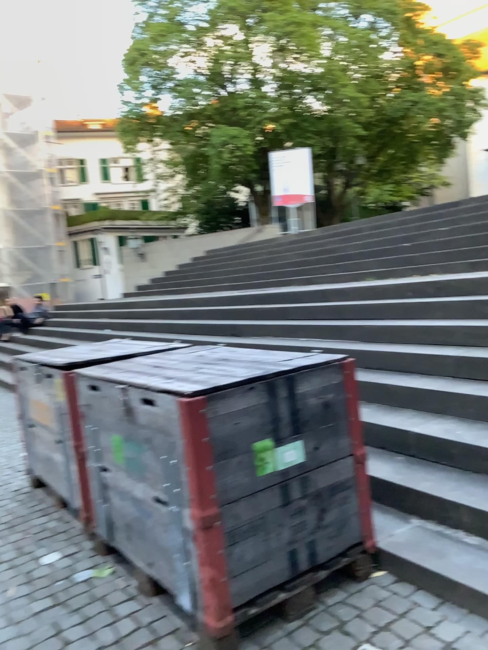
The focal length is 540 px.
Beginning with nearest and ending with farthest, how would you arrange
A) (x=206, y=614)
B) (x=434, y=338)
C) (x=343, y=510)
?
(x=206, y=614) < (x=343, y=510) < (x=434, y=338)

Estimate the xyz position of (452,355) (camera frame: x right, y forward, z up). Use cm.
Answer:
(139, 357, -25)

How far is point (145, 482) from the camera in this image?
2.30 m

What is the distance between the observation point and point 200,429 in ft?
6.07

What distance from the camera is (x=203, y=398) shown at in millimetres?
1868

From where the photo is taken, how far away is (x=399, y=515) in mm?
2590

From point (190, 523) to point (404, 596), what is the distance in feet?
3.01

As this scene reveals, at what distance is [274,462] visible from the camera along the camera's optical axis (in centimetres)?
201

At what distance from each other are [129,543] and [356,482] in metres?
1.11

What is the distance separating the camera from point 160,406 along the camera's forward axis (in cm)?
207

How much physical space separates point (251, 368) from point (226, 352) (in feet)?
1.71

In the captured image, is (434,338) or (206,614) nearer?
(206,614)

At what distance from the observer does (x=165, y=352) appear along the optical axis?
292 centimetres

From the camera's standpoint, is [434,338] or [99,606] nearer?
[99,606]

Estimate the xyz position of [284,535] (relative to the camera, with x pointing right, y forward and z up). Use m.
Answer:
(0.16, 2.04, -0.83)

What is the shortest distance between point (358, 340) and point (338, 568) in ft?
7.78

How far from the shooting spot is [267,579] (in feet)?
6.55

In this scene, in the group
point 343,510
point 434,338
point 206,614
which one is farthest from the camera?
point 434,338

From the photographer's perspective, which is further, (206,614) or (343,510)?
(343,510)

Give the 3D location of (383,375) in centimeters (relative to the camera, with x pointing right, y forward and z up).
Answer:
(97, 370, -40)

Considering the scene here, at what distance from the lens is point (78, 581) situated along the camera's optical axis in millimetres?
2523

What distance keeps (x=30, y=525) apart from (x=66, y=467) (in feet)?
1.25

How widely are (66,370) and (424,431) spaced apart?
201cm
